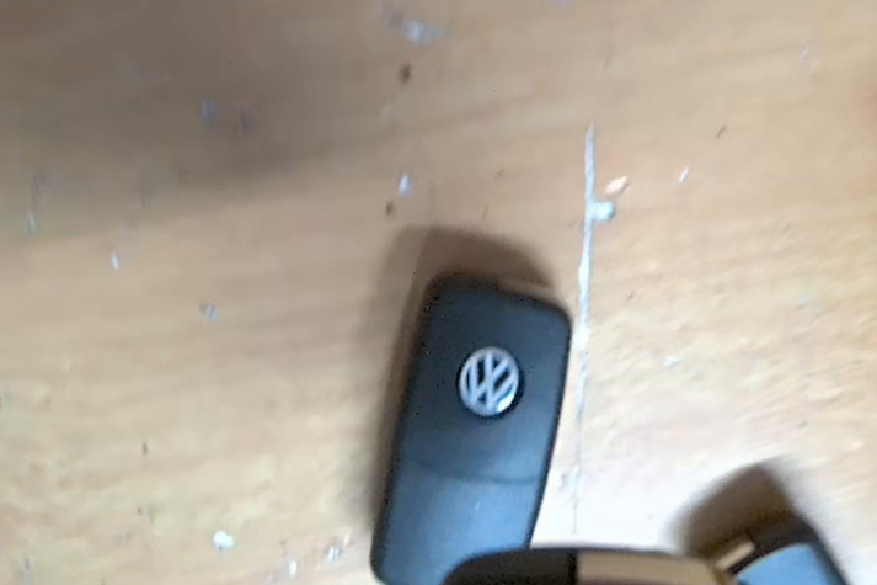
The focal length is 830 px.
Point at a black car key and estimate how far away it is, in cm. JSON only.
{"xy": [488, 357], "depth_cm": 16.7}
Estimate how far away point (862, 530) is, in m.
0.200
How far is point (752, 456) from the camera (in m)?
0.195
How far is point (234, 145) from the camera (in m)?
0.174
